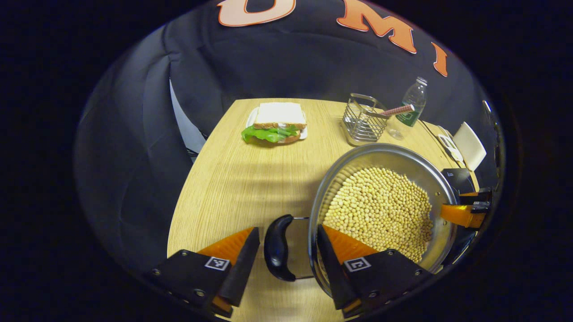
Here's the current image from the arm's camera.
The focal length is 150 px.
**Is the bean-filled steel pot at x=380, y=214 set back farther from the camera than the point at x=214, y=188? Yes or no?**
No

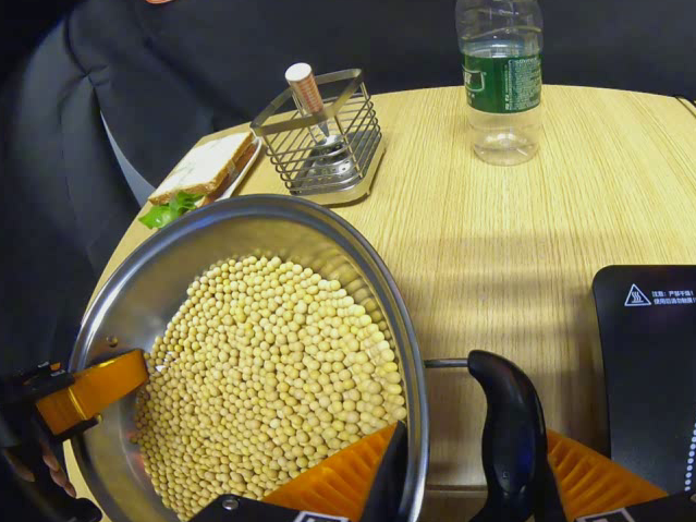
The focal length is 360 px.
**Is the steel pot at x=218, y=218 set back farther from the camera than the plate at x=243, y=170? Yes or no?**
No

